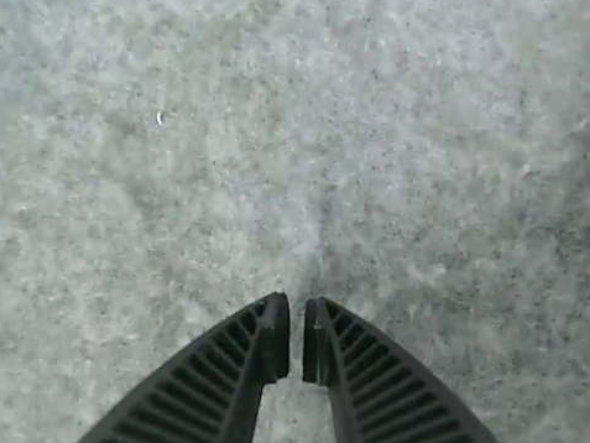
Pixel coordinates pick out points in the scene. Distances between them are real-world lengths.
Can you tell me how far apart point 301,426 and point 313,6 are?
0.384 feet

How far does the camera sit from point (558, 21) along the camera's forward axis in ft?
0.508

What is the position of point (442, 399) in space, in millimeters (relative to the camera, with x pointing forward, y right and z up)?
(95, 26, -31)

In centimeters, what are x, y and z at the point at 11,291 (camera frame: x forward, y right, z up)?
(15.9, -7.7, -1.9)

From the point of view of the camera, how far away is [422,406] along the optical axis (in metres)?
0.097

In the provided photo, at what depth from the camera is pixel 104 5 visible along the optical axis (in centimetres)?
16.5

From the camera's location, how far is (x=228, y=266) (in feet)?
0.508

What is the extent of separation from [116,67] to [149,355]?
81mm

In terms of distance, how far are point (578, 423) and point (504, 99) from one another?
3.50 inches

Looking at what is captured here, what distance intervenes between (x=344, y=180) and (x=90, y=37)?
8.2cm

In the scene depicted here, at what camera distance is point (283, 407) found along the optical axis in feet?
0.488

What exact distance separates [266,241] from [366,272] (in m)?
0.029

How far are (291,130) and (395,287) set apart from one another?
5.3 centimetres

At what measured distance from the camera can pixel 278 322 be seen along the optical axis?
0.122 meters

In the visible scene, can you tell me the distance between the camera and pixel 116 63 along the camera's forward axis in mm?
162

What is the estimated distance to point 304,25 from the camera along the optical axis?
162 millimetres

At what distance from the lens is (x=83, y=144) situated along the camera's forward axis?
161 mm

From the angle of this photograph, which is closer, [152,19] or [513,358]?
[513,358]

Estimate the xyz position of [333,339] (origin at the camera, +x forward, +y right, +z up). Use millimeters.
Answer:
(115, 8, -24)
